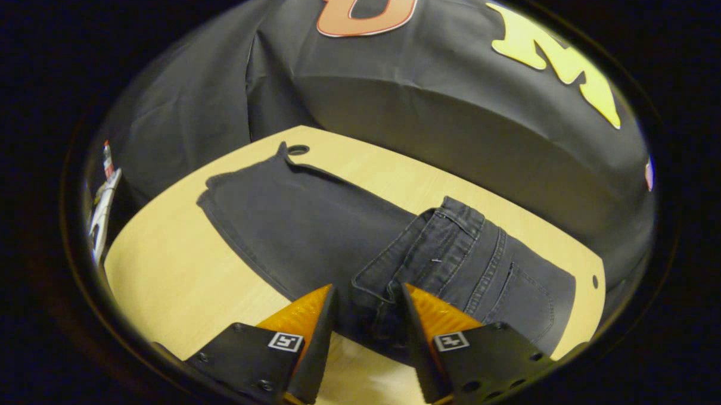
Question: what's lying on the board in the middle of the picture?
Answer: it's a pair of dark jeans.

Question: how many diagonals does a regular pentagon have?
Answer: a regular pentagon has five diagonals.

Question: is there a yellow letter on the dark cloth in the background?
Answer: yes, there is

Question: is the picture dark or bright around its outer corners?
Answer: dark, almost black

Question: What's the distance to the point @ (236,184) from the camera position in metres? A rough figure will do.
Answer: 0.26

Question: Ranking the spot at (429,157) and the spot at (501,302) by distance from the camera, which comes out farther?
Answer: spot at (429,157)

